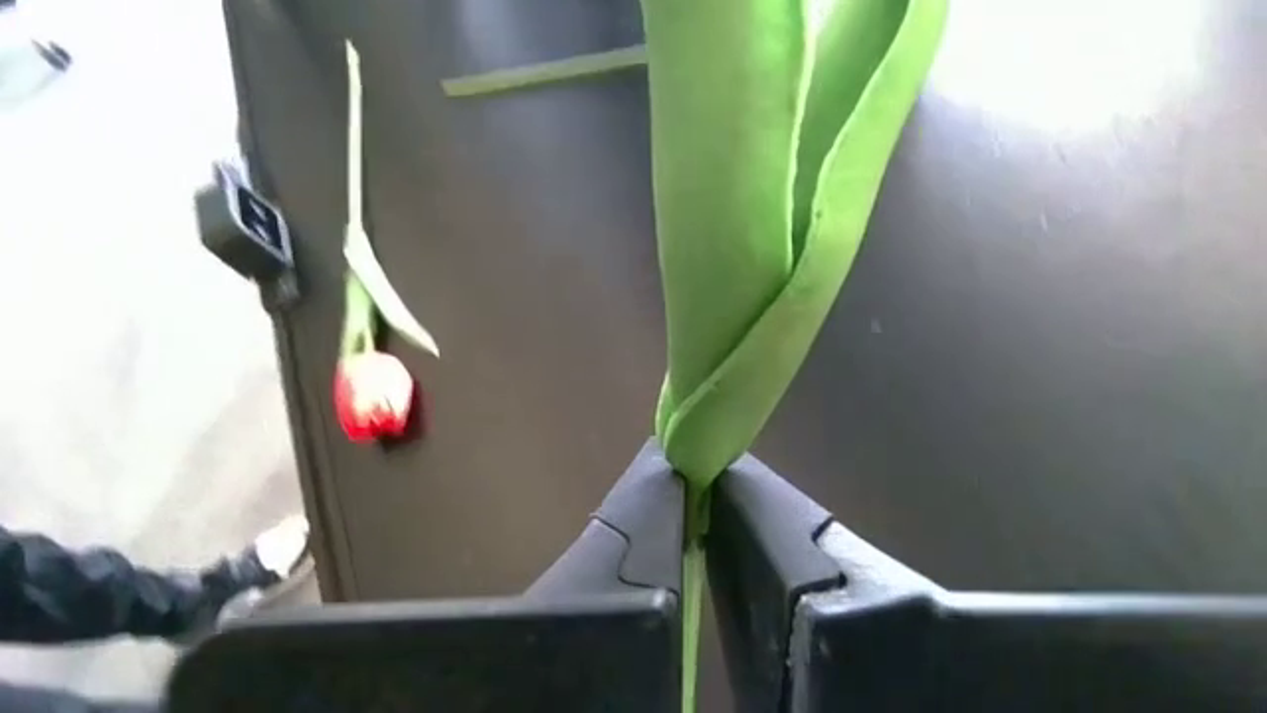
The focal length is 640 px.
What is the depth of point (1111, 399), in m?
0.31
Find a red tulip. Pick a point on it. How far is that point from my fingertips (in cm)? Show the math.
Where the fingertips would meet: pixel (708, 465), depth ≈ 10.9 cm
Red tulip: pixel (371, 375), depth ≈ 33.7 cm
Forward = object depth − fingertip depth = 33.7 − 10.9 = 22.8 cm
Right of the fingertips ≈ -15.5 cm
Down from the fingertips ≈ -0.9 cm
Distance = √(forward² + right² + down²) = √(22.8² + (-15.5)² + (-0.9)²) = 27.6 cm
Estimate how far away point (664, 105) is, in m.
0.08
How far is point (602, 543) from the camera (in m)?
0.07
